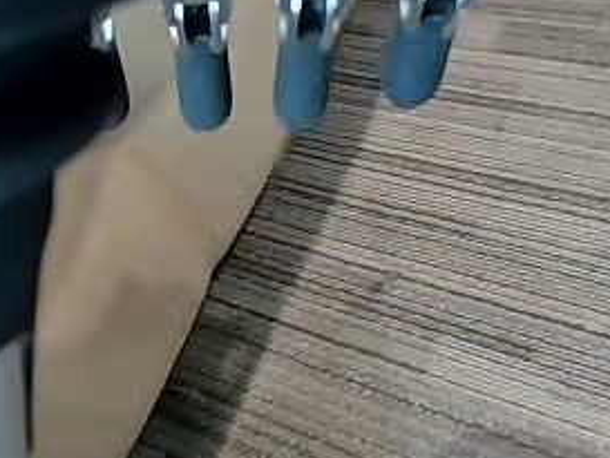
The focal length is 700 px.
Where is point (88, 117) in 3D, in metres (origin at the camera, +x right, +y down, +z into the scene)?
(-0.019, -0.010, 0.061)

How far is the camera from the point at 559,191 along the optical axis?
485 mm

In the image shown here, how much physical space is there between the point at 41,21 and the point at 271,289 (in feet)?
1.448

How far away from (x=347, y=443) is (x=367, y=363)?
52mm

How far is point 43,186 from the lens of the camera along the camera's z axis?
0.188 feet

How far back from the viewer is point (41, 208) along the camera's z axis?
0.058m

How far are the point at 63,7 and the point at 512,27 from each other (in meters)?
0.544

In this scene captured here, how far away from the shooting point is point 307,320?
47.1 cm

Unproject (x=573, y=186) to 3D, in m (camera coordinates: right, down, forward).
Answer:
(0.163, -0.025, 0.485)

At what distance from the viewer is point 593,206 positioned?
1.562ft

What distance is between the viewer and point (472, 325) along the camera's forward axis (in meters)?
0.453

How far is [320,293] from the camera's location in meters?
0.479

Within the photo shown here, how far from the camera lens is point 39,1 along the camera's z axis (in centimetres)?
4.9

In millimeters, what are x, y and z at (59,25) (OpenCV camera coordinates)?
(-19, -16, 53)

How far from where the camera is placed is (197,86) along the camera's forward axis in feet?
0.562
